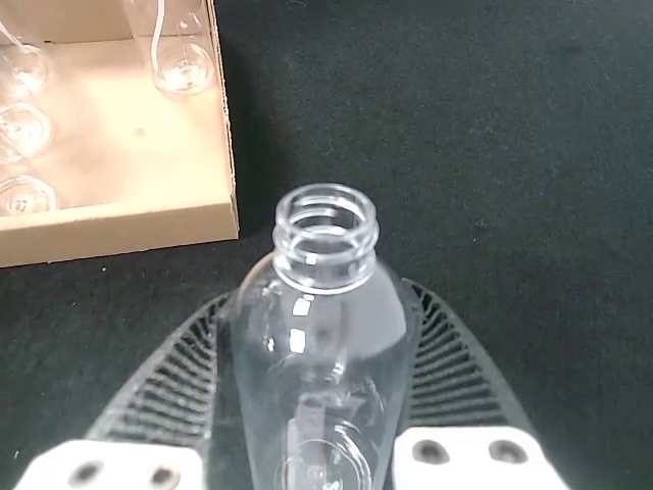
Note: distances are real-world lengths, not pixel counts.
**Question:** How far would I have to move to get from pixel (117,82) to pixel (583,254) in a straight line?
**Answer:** 29.6 cm

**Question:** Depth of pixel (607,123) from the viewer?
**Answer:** 29.9 cm

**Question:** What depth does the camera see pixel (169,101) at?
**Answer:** 28.6 cm

